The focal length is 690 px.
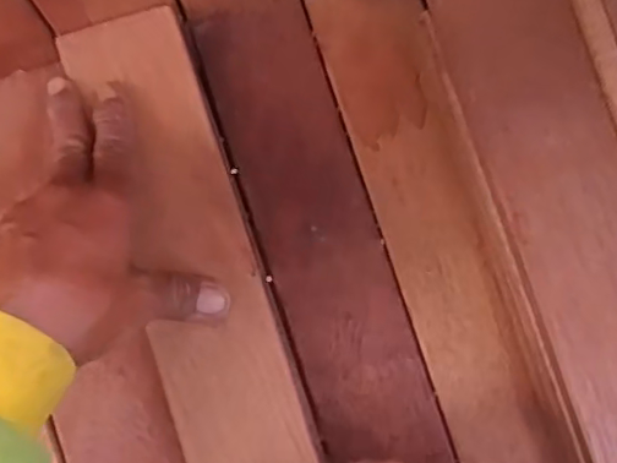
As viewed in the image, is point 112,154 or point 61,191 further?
point 112,154

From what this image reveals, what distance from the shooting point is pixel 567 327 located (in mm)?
324

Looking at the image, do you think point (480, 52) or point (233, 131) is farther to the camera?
point (233, 131)

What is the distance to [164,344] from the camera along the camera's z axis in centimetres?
35.3

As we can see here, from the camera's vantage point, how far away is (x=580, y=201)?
332mm

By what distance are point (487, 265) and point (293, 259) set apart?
10.9cm

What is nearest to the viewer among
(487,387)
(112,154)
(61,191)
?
(61,191)

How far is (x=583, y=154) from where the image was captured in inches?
13.14

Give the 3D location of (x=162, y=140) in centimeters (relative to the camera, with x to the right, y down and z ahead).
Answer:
(-7.5, -4.6, 36.6)

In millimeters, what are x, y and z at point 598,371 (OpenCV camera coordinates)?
(138, 67, 320)

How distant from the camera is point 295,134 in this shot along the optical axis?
397 millimetres

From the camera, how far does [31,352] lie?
25.4 cm

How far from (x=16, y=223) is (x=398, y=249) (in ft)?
0.643

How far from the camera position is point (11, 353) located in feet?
0.819

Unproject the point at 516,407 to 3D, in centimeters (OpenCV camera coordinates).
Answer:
(11.5, 9.8, 37.3)

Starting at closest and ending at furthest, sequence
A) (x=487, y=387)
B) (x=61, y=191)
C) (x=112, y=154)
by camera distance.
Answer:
(x=61, y=191)
(x=112, y=154)
(x=487, y=387)

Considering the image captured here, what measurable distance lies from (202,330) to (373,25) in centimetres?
19.9

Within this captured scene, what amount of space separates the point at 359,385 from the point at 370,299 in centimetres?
4.8

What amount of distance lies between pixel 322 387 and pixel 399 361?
45mm

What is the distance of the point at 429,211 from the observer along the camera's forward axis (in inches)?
15.40

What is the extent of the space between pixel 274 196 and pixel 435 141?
96 mm

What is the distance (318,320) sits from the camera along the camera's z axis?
1.242 ft

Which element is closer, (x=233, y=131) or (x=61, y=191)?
(x=61, y=191)
